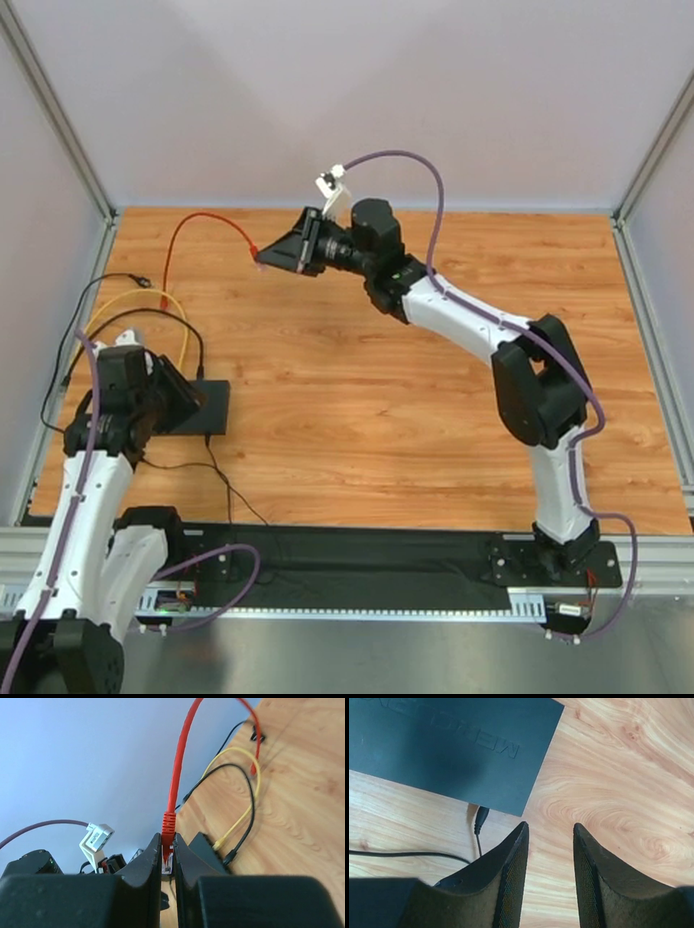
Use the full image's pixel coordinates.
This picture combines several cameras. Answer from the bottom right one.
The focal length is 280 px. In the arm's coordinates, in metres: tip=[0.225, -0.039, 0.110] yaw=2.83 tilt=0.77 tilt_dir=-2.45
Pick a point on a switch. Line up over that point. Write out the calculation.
Switch: pixel (428, 723)
Going straight down, the gripper lands at: (505, 793)
Gap right in the image ≈ -0.051 m
Gap up in the image ≈ 0.054 m
Image right, in the arm's axes = (cos(yaw), sin(yaw)) = (cos(2.83), sin(2.83)) = (-0.952, 0.307)
Image up, in the arm's axes = (-sin(yaw), cos(yaw)) = (-0.307, -0.952)
Move = gap right × image right + gap up × image up = -0.051 × (-0.952, 0.307) + 0.054 × (-0.307, -0.952) = (0.032, -0.067) m
New position = tip + move = (0.225, -0.039) + (0.032, -0.067) = (0.257, -0.106) m
Distance to move = √(0.032² + (-0.067)²) = 0.074 m
Lined up before the move (within 0.02 m)? 0.074 ≥ 0.02, so no
